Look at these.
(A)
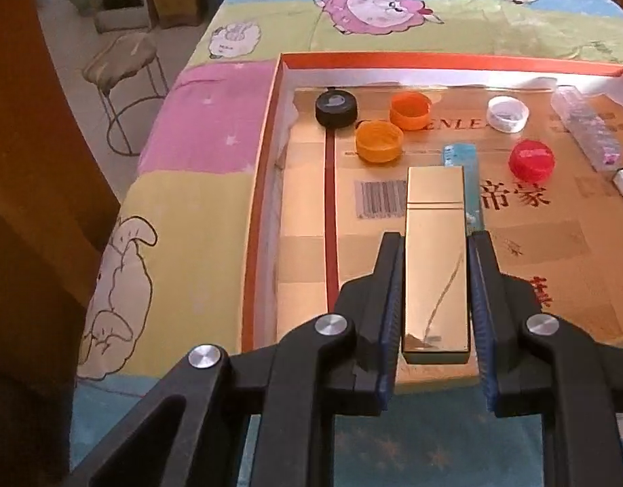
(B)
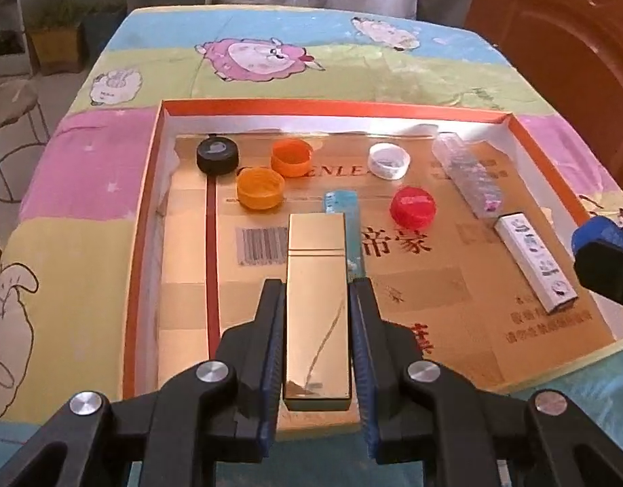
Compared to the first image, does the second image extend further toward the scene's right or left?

Right

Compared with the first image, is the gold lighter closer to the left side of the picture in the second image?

Yes

